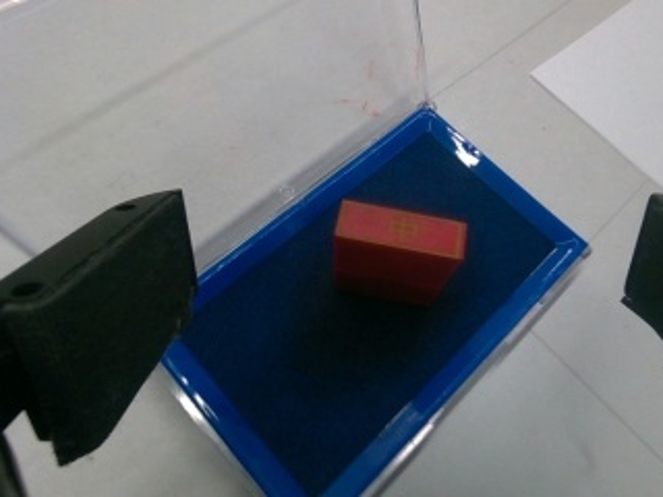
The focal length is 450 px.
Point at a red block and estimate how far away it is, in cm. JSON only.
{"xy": [400, 247], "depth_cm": 11.1}
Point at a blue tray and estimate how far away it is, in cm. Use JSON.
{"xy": [318, 371], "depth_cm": 13.9}
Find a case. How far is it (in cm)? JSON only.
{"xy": [257, 108], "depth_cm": 19.2}
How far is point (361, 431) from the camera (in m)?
0.133
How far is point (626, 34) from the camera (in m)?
0.229
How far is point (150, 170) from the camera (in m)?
0.175
